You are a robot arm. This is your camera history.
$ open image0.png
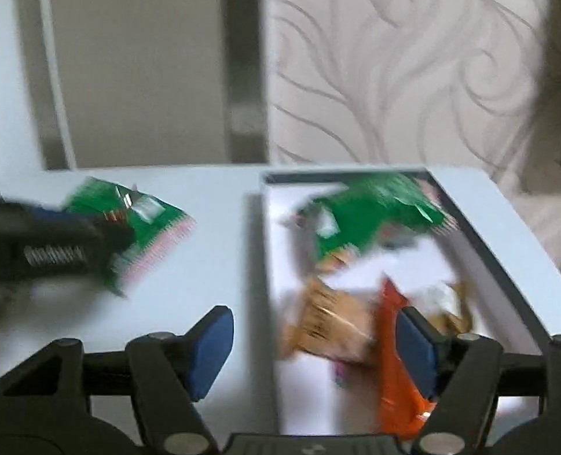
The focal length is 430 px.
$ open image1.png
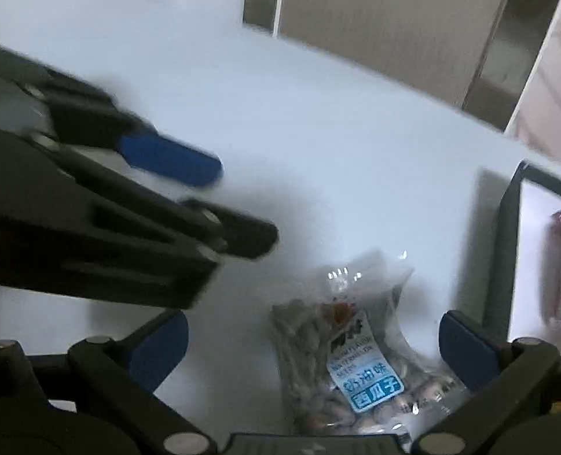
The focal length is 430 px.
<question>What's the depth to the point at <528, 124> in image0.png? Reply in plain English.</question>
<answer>The camera depth at the point at <528, 124> in image0.png is 58.2cm.</answer>
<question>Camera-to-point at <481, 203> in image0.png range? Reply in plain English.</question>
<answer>Relative to the camera, the point at <481, 203> in image0.png sits at a depth of 44.1cm.</answer>
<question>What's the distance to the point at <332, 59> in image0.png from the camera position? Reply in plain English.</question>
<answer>Measured from the camera, the point at <332, 59> in image0.png is 57.3cm away.</answer>
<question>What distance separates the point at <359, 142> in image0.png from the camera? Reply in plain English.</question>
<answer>The distance from the camera to the point at <359, 142> in image0.png is 63.6cm.</answer>
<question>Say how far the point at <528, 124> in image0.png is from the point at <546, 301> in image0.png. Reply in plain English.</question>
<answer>In the real scene, the point at <528, 124> in image0.png and the point at <546, 301> in image0.png are separated by 39.2cm, point to point.</answer>
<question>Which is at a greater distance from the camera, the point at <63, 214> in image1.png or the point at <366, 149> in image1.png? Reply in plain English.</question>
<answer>Between the point at <63, 214> in image1.png and the point at <366, 149> in image1.png, the greater distance from the camera belongs to the point at <366, 149> in image1.png.</answer>
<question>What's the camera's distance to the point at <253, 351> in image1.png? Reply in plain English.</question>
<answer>The estimated depth of the point at <253, 351> in image1.png from the camera is 18.3cm.</answer>
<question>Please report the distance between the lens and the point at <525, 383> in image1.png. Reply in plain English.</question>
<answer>The point at <525, 383> in image1.png appears at a camera distance of 6.9cm.</answer>
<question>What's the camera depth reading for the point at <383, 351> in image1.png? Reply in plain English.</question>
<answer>The point at <383, 351> in image1.png lies at roughly 18.7cm from the camera.</answer>
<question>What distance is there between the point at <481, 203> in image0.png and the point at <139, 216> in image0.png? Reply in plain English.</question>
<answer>The distance from the point at <481, 203> in image0.png to the point at <139, 216> in image0.png is 35.3cm.</answer>
